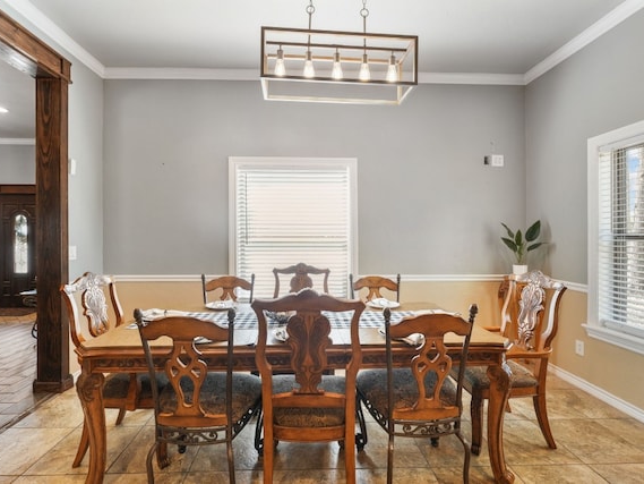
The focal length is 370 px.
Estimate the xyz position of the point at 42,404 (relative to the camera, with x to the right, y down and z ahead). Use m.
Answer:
(-2.19, 1.27, 2.83)

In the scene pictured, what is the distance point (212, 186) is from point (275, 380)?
234 cm

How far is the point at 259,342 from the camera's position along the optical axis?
5.57 feet

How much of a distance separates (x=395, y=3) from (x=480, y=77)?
1650 millimetres

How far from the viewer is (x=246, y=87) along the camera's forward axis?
3.84 metres

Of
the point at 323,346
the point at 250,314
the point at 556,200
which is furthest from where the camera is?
the point at 556,200

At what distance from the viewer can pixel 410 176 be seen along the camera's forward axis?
398cm

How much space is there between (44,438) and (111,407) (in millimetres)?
854

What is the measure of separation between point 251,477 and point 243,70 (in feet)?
11.6

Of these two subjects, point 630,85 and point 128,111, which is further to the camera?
point 128,111

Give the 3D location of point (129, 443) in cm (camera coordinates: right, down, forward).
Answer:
(-124, 130, 235)

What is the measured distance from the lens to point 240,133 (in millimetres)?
3845

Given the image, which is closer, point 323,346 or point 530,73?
point 323,346

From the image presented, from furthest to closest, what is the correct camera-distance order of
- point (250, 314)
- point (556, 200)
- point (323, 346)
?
1. point (556, 200)
2. point (250, 314)
3. point (323, 346)

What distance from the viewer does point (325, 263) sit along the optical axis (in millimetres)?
3976

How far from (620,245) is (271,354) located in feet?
9.49

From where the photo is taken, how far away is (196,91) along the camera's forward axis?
381cm

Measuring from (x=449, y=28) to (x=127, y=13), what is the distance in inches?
103

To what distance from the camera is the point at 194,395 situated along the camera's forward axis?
1.75 m

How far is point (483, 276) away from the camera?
4.04 metres

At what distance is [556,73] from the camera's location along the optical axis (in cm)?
361

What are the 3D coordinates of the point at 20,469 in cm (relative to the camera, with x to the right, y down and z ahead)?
(-171, 129, 205)
